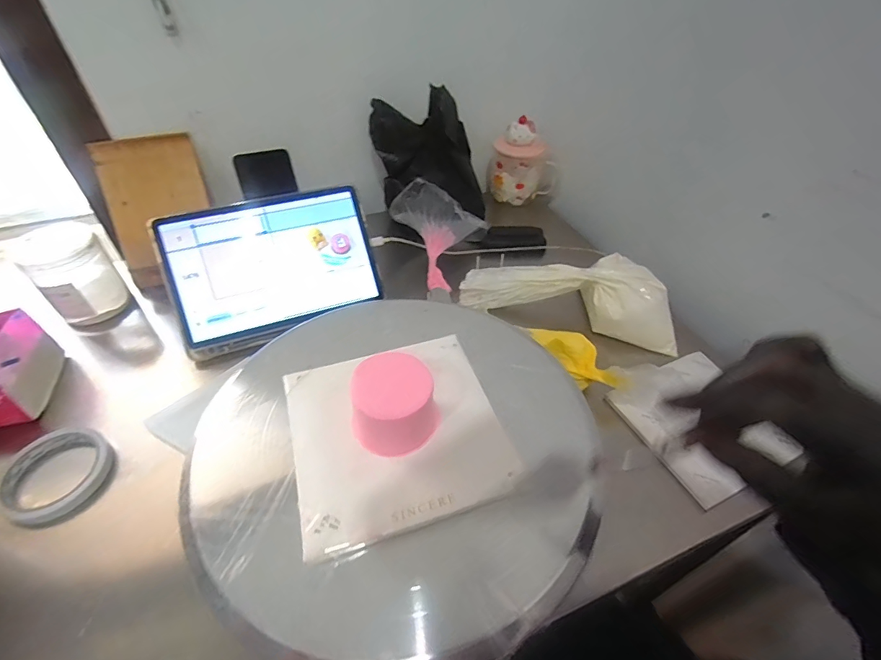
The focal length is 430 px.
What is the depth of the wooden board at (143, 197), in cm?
62.1
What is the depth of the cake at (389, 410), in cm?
29.7
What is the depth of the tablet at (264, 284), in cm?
56.4
